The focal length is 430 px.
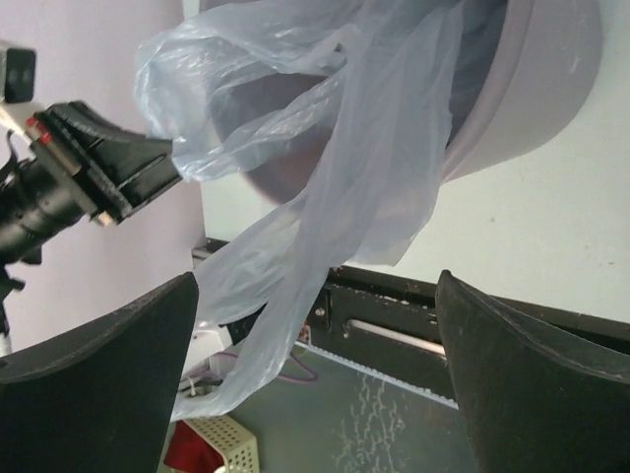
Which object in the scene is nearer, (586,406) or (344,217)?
(586,406)

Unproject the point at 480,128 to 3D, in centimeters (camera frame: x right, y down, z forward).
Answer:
(7.9, -5.1, 20.0)

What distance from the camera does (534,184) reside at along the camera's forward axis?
43.0 cm

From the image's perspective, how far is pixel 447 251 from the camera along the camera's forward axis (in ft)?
1.682

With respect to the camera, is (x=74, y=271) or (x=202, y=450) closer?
(x=74, y=271)

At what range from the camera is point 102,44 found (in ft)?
2.533

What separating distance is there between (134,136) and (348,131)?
212mm

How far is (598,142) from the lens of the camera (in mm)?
385

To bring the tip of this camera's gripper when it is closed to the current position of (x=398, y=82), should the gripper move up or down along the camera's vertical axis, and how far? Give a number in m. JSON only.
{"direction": "up", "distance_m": 0.095}

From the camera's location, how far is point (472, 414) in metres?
0.115

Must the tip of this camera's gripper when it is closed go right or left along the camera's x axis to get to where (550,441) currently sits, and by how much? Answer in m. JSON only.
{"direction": "right", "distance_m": 0.043}

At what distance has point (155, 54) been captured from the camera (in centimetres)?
30.1

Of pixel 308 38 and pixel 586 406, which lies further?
pixel 308 38

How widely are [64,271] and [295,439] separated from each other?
527 millimetres

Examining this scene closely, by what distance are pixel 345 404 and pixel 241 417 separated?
1.115 feet

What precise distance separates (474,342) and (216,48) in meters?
0.256

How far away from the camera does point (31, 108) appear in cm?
33.8

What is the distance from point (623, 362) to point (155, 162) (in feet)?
1.140

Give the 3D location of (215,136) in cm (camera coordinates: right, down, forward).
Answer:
(-7.7, -7.7, 32.7)

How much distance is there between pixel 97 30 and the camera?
0.764 metres

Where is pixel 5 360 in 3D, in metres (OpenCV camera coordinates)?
(-0.057, 0.023, 0.078)

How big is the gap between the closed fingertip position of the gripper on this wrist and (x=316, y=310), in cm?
55.0

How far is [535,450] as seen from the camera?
0.082 meters

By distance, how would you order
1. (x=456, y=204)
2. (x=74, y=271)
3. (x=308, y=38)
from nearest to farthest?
(x=308, y=38)
(x=456, y=204)
(x=74, y=271)

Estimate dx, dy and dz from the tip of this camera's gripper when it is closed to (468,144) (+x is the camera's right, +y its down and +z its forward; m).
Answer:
(0.075, -0.062, 0.057)

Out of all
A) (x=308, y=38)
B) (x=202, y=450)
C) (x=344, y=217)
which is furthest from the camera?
(x=202, y=450)

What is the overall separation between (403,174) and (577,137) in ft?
0.908
